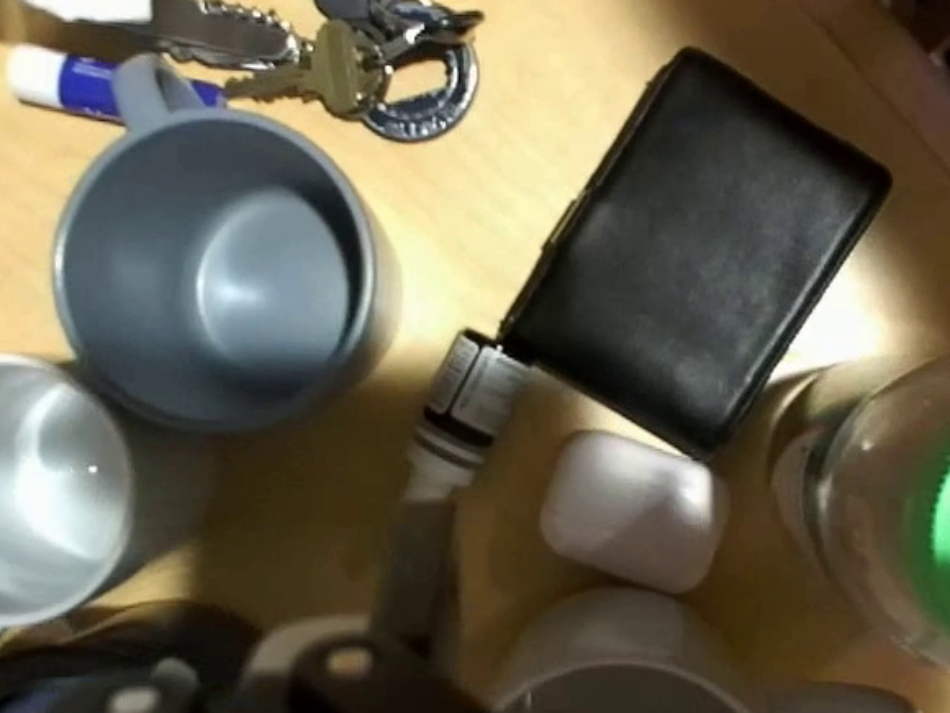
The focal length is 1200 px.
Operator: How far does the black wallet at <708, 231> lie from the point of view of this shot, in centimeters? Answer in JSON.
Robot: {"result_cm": 38.1}
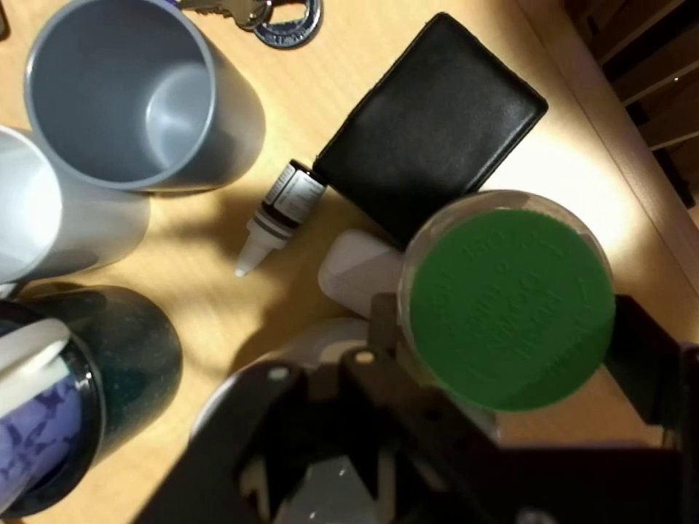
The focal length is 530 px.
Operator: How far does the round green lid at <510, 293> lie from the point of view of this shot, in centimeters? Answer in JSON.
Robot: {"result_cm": 15.7}
